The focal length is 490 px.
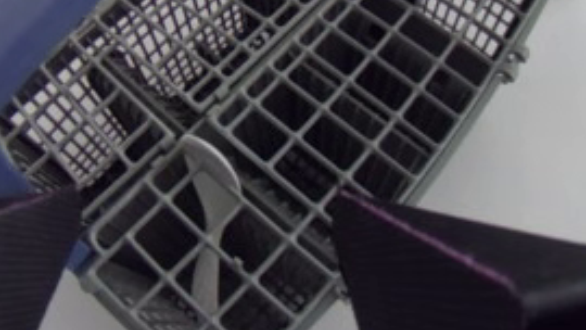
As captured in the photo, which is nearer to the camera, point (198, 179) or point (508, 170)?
point (198, 179)

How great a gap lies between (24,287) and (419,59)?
153 millimetres

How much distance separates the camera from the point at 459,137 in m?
0.173

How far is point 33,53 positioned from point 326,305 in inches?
4.53

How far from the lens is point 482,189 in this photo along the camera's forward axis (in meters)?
0.283

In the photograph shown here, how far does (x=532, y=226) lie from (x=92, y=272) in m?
0.244

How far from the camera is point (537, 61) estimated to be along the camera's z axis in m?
0.313

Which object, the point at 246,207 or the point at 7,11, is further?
the point at 246,207

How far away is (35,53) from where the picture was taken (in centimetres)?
7.5

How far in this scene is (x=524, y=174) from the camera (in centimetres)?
28.6

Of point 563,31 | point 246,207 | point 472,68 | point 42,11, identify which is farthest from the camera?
point 563,31

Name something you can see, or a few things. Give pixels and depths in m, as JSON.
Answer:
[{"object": "cutlery basket", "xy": [404, 111], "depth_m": 0.173}]

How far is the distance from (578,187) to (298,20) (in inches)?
8.71

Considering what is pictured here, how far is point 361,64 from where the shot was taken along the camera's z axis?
17.6 cm

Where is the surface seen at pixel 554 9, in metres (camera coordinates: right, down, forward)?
(0.206, -0.108, 0.329)

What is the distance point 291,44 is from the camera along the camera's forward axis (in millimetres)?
179

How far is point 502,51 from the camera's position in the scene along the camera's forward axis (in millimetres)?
179

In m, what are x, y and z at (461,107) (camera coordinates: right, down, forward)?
(0.065, -0.020, 0.180)
